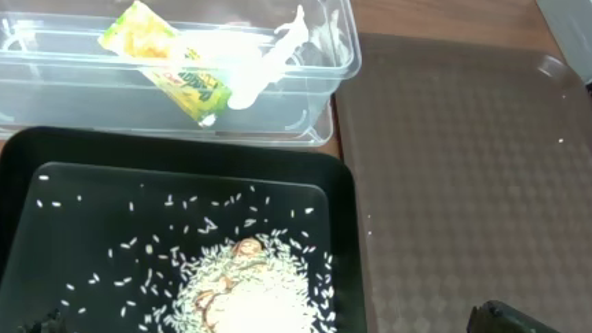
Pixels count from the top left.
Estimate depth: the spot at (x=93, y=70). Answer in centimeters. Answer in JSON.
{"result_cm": 30.2}

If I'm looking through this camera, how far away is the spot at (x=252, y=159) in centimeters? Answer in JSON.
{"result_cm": 37.3}

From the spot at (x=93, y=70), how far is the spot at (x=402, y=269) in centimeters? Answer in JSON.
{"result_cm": 28.8}

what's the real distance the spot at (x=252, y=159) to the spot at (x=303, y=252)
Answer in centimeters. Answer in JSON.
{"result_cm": 8.8}

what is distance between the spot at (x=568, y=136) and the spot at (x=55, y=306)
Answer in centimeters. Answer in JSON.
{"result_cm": 52.2}

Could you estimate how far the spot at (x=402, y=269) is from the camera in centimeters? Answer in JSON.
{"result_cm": 38.1}

